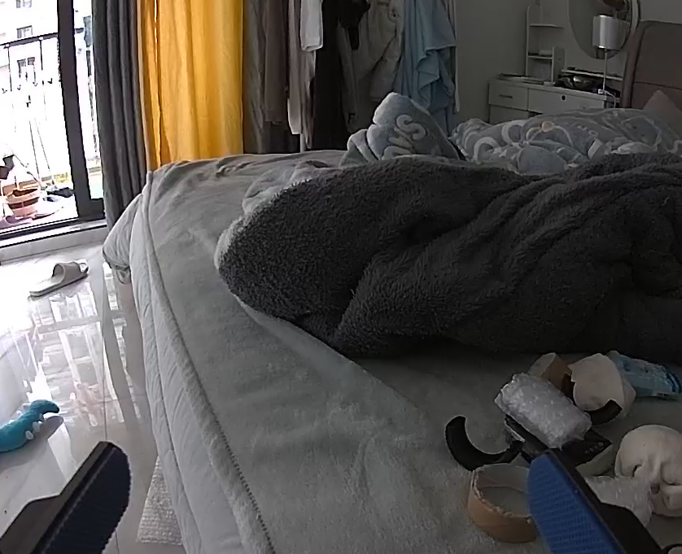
closer one (the spot at pixel [127, 44], the spot at pixel [10, 507]):
The spot at pixel [10, 507]
the spot at pixel [133, 133]/the spot at pixel [510, 373] farther from lens:
The spot at pixel [133, 133]
the spot at pixel [447, 143] distance from the spot at pixel [127, 44]:
139.6 centimeters
